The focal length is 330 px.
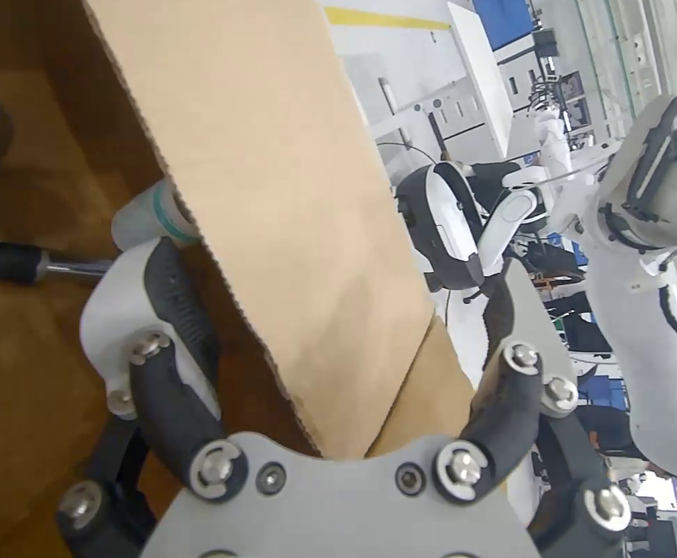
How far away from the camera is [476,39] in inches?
50.06

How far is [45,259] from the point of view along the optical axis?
168 millimetres

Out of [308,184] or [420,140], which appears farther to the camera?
[420,140]

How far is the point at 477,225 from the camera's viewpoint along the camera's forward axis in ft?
6.056

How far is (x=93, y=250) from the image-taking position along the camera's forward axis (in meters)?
0.197

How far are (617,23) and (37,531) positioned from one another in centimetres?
709.4

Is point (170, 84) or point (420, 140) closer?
point (170, 84)

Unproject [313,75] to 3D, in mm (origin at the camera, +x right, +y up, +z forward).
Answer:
(-12, 93, 142)

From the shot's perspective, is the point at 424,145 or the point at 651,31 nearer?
the point at 424,145

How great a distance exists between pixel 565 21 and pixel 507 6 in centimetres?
104.5

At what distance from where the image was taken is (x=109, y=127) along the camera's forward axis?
0.671 feet

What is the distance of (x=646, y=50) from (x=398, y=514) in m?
7.136

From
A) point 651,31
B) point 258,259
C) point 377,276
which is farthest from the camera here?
point 651,31

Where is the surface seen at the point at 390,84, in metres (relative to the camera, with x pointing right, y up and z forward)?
(0.353, 1.324, 2.116)

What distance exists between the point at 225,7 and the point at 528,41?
239.64 inches

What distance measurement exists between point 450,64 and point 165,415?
4.320m

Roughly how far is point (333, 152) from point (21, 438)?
210mm

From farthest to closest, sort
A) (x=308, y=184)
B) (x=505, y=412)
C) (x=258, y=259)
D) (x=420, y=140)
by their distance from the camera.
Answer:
(x=420, y=140) → (x=308, y=184) → (x=258, y=259) → (x=505, y=412)

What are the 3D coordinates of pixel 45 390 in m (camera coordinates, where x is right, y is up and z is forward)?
(-0.156, -0.059, 0.175)

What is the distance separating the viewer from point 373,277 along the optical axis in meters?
0.157

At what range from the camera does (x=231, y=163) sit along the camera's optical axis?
99 mm

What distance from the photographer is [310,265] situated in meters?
0.123

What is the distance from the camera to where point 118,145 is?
0.208 m
